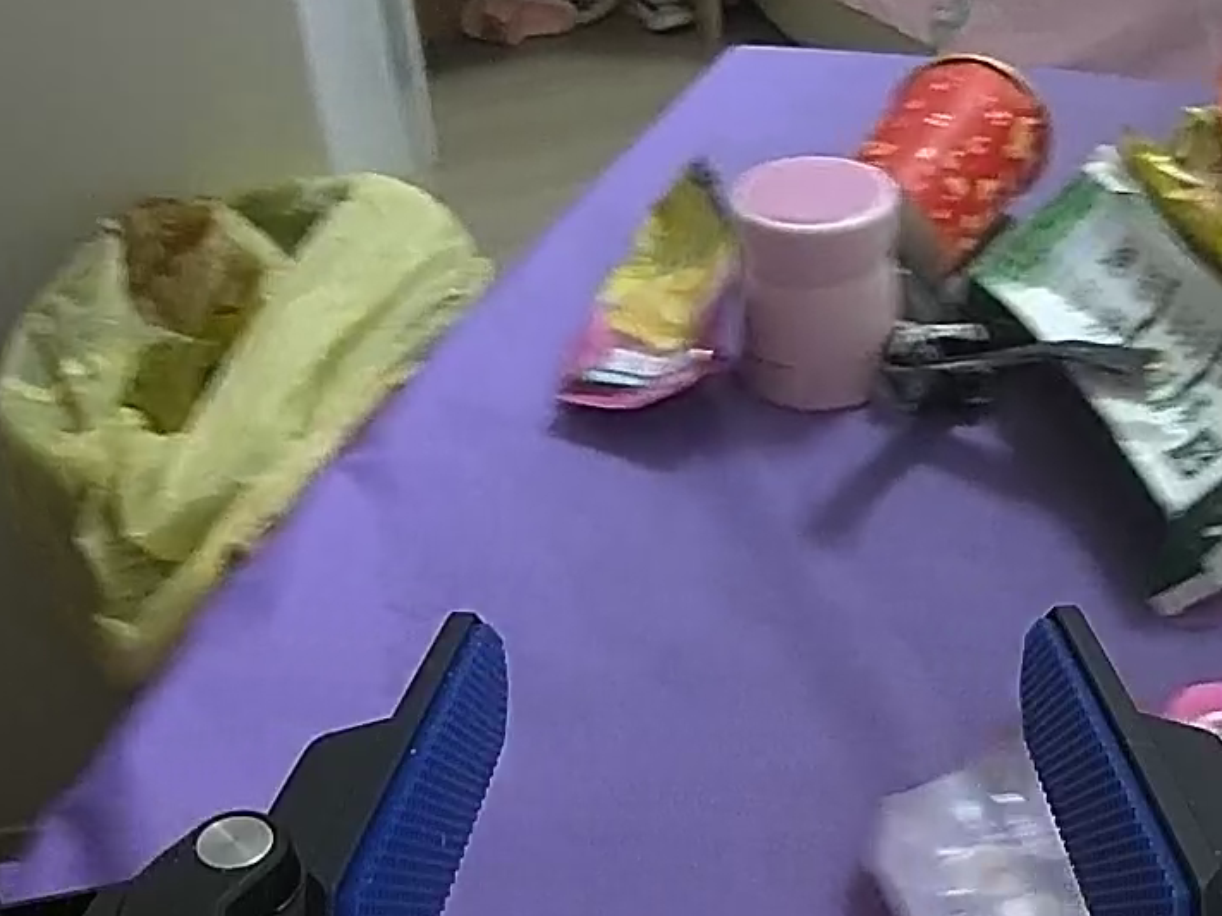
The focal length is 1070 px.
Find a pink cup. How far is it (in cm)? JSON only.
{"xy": [813, 225], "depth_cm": 30.7}
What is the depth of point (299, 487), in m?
0.315
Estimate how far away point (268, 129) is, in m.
0.471
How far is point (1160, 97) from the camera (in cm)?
53.0
